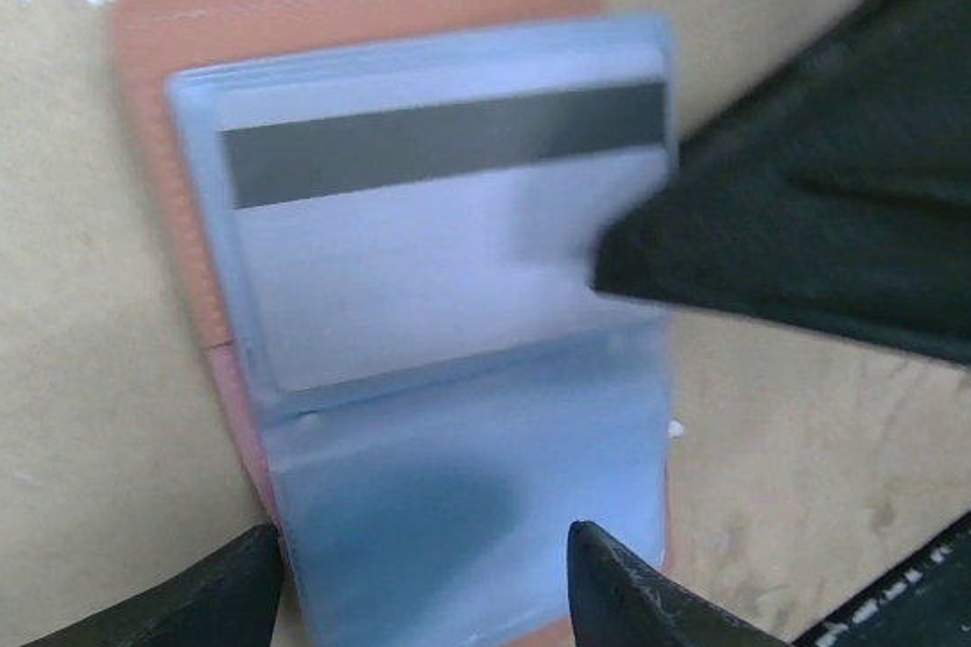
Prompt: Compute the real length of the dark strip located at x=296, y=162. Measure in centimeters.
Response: Around 8.4 cm long.

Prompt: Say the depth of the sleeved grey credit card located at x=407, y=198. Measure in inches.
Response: About 5.0 in.

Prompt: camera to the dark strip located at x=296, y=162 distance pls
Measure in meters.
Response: 0.119 m, roughly.

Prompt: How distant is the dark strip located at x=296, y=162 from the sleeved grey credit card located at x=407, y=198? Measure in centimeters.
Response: Roughly 2.0 cm.

